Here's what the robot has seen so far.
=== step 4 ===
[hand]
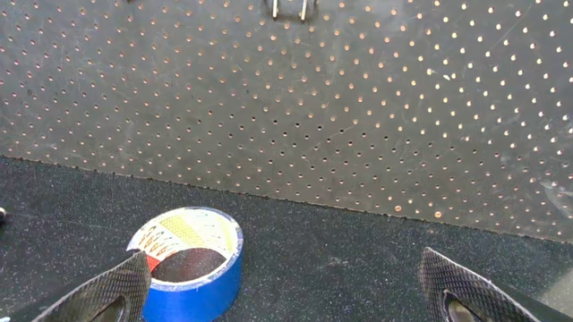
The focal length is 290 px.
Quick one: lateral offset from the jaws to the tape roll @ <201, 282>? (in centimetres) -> 6.2 cm to the left
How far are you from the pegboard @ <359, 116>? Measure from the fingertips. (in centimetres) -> 25.7 cm
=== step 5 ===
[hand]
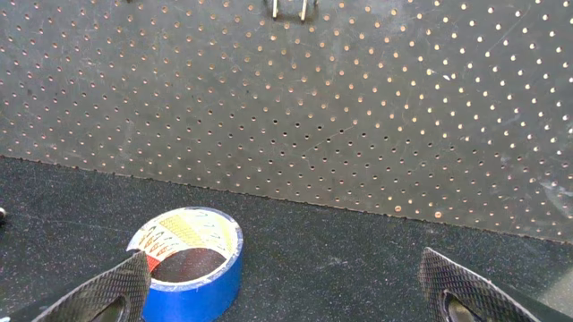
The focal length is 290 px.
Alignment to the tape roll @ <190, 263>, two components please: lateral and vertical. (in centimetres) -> 9.4 cm to the left, 14.4 cm down
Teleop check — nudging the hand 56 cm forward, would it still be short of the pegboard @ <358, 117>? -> No
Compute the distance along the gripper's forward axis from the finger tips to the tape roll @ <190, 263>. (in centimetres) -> 12.7 cm
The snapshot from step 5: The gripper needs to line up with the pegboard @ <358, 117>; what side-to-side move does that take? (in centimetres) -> 7.8 cm to the right
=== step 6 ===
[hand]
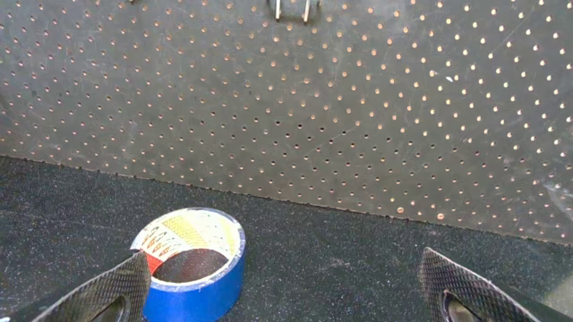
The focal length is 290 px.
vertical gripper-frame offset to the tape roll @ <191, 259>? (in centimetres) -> 14.4 cm down
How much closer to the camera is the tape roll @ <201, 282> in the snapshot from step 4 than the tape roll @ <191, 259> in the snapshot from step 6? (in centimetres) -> 7.2 cm
